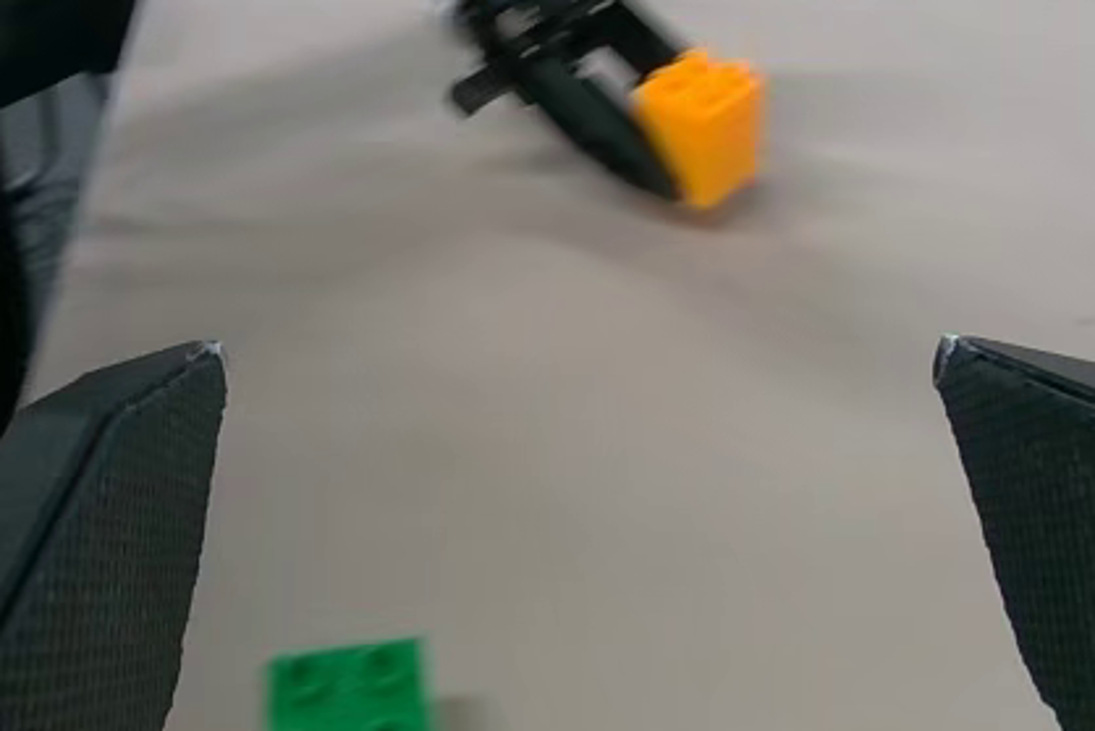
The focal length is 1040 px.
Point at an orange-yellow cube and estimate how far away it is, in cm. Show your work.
Location: (698, 103)
Edges: (678, 61), (746, 181)
Size in pixels = √((746 − 678)² + (181 − 61)²) = 138 px
Real size ≈ 5.0 cm
Depth = focal length × real size ÷ size in pixels = 1040 × 5.0 ÷ 138 = 37.7 cm
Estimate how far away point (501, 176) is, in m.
0.39
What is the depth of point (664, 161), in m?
0.36
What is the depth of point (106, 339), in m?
0.33
